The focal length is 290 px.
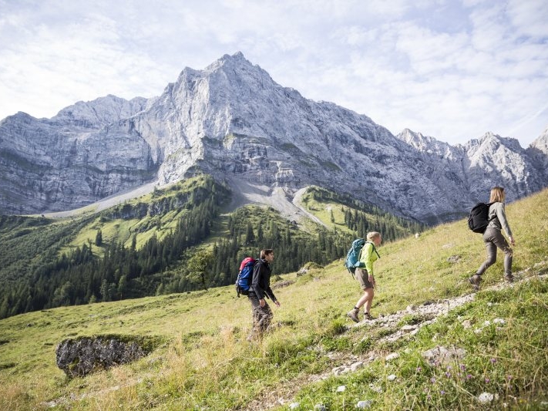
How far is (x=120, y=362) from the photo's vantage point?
52.6 feet

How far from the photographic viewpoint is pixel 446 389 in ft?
16.1

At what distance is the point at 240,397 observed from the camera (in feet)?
22.6

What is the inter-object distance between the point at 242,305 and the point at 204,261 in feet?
162

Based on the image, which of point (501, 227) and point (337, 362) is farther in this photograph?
point (501, 227)

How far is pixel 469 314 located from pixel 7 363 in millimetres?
43387

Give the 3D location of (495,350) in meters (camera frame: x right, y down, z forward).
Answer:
(3.94, 2.60, 5.43)

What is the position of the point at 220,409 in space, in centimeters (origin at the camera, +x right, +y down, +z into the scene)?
(-124, 473, 674)

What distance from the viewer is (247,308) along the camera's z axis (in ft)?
88.7

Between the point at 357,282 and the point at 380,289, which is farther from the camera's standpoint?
the point at 357,282

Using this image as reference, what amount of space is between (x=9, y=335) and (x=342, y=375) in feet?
236

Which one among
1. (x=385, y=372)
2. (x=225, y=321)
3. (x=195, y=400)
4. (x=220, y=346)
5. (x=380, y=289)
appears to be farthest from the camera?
(x=225, y=321)

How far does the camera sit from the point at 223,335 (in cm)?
1058

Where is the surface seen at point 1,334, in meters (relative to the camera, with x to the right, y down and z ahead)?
(-54.34, 25.72, 56.05)

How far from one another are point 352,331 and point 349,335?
43 cm

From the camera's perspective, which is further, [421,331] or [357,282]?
[357,282]

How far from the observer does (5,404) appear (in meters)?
10.6

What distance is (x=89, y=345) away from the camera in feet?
55.1

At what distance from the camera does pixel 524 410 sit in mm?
3916

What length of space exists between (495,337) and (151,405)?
27.9ft

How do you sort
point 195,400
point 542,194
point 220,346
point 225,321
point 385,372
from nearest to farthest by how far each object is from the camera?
point 385,372 → point 195,400 → point 220,346 → point 225,321 → point 542,194

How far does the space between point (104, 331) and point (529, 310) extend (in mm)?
46068

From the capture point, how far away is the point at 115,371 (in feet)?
36.4
